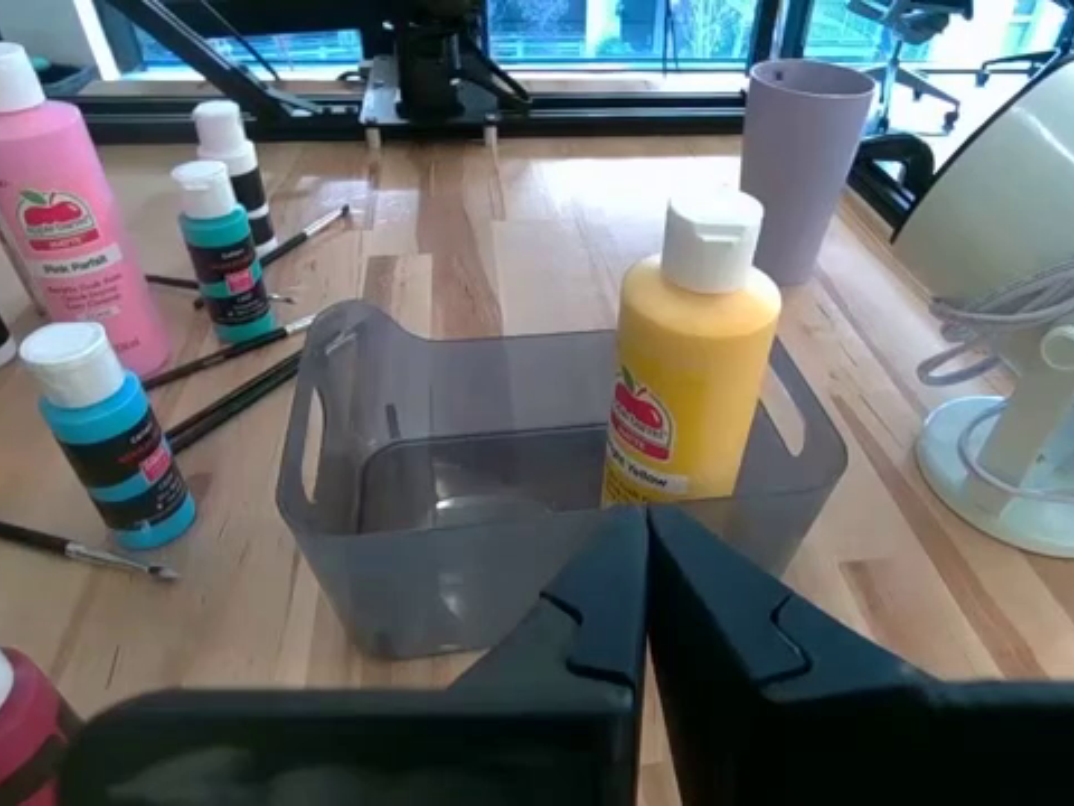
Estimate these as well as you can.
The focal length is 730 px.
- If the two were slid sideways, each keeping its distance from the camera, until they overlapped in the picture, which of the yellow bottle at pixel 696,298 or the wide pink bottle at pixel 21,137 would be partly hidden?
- the wide pink bottle
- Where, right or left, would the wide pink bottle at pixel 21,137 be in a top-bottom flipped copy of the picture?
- left
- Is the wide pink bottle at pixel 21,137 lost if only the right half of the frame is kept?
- yes
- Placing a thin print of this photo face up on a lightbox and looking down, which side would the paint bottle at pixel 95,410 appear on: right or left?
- left
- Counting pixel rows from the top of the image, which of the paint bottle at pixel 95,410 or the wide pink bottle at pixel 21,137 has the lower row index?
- the wide pink bottle
